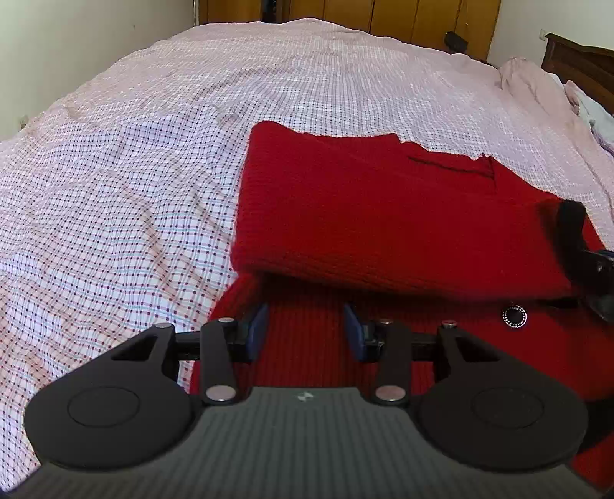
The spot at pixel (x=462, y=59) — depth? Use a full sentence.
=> From the lens, the spot at pixel (x=462, y=59) is about 990 millimeters away.
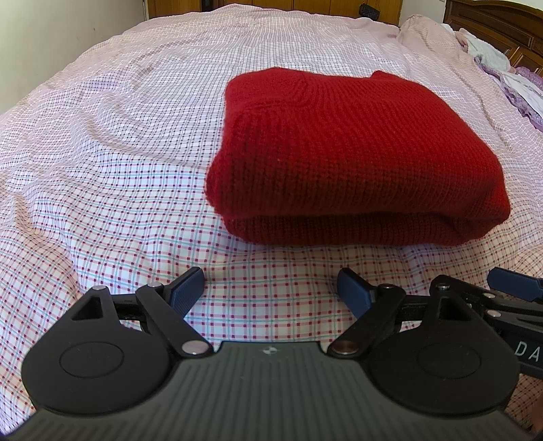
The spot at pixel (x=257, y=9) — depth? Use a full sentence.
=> From the lens, the spot at pixel (x=257, y=9) is about 934 millimeters away.
